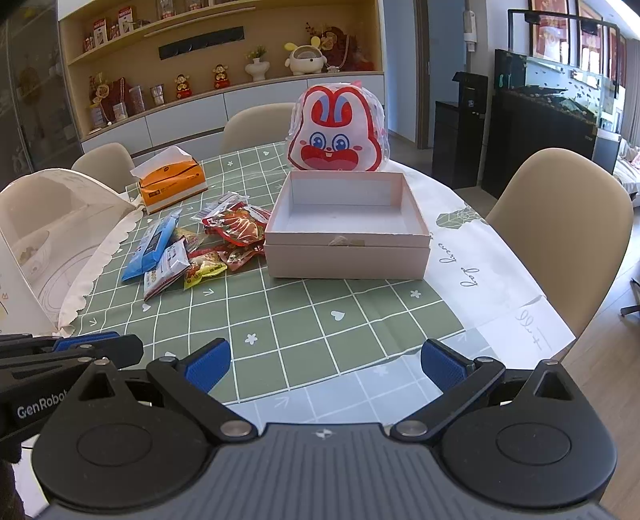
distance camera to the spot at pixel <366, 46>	134 centimetres
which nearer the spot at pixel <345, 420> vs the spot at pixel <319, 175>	the spot at pixel <345, 420>
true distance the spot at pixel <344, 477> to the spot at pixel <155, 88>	185 centimetres
